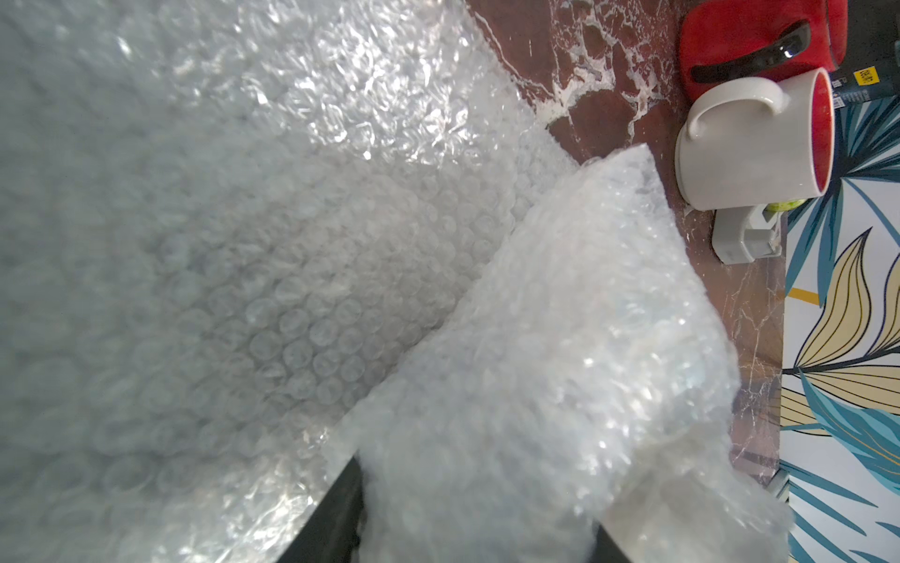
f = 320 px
Which direction, right or left, would a robot push the white mug near (754, 145) to get it to the bubble wrap near (273, 171)?
Answer:
left
To reach the bubble wrap near (273, 171), which is stationary, would the white mug near (754, 145) move closer to the camera or farther from the camera?
Answer:
closer
